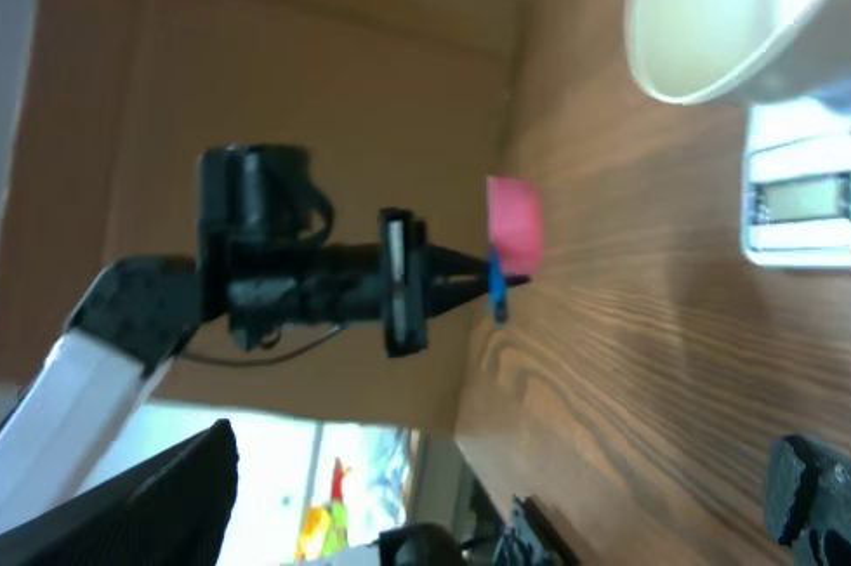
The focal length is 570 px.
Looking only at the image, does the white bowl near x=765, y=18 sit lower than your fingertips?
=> No.
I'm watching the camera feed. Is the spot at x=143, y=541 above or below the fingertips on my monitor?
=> Below.
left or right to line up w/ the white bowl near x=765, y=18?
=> right
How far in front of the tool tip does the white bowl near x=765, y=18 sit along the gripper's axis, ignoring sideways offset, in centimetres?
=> 24.7
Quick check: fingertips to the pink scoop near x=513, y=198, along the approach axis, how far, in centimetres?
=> 29.5
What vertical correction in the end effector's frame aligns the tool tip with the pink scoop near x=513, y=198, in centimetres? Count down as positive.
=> 5.6
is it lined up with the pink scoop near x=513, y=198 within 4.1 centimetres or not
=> No.
